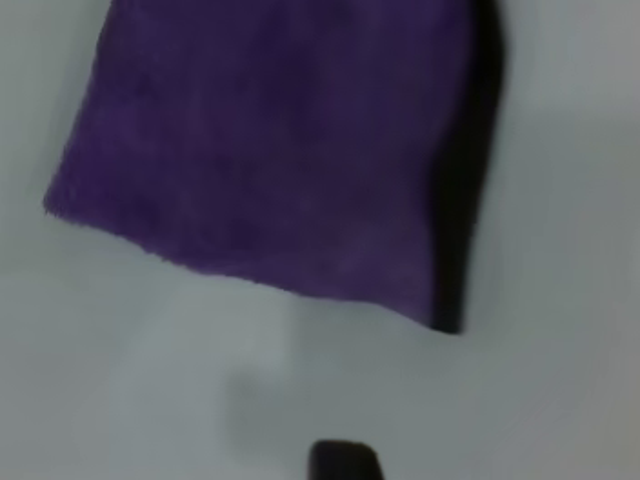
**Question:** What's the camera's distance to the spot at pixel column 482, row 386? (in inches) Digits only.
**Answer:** 12.1

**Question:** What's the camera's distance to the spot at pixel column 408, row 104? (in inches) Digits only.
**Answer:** 11.7

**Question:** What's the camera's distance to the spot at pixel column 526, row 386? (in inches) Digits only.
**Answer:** 12.1

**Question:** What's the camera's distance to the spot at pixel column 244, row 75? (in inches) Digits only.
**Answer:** 11.7

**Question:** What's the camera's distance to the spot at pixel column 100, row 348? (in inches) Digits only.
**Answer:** 12.1

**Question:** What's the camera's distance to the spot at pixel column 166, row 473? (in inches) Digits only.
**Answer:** 12.1

